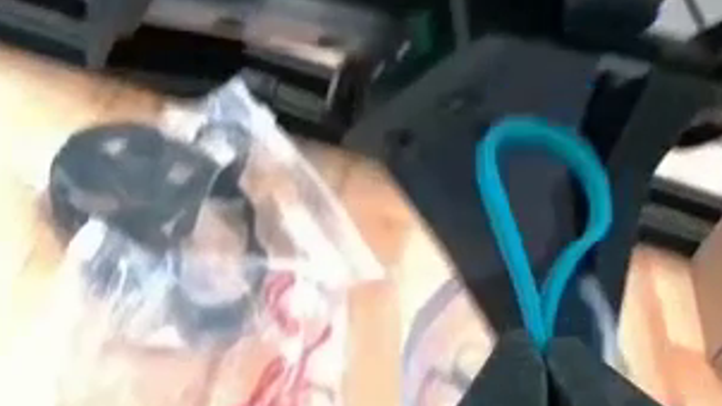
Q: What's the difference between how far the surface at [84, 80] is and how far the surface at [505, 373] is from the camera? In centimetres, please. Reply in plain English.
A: 42.5 cm behind.
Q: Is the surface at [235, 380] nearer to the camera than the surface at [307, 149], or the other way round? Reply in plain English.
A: It's the surface at [235, 380].
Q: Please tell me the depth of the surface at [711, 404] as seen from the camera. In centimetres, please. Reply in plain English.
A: Its depth is about 44.9 cm.
